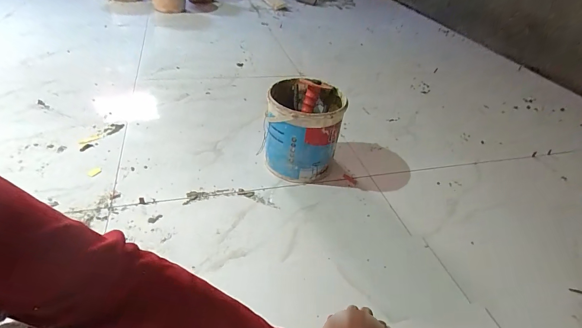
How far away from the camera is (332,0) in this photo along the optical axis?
90.83 inches

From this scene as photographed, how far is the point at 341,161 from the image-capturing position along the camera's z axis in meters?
0.865

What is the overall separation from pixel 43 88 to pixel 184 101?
40.5 centimetres

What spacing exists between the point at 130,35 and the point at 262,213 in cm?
119.3

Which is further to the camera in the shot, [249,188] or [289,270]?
[249,188]

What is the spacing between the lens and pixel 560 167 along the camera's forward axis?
931 mm

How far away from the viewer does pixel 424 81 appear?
52.34 inches

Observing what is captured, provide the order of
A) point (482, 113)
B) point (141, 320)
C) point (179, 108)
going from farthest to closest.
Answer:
point (482, 113) > point (179, 108) > point (141, 320)

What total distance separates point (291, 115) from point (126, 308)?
0.478 m

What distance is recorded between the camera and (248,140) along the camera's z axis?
874 millimetres

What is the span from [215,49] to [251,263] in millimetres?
1057

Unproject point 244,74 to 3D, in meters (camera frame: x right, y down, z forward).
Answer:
(-0.176, -0.342, 1.211)

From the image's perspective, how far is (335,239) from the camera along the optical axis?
0.637m

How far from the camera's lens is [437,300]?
556mm

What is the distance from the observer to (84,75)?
1100mm

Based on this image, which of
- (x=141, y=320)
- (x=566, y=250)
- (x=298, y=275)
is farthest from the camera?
(x=566, y=250)

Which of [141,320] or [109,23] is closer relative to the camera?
[141,320]

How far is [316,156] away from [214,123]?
372 mm

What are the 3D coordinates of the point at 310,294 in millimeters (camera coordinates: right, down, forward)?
(32, 220, 532)

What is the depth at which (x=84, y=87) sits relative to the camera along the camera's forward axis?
3.341 feet

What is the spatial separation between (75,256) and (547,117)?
149.6cm

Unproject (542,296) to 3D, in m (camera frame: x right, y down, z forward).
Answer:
(0.472, 0.247, 0.592)

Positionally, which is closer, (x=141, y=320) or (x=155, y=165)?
(x=141, y=320)
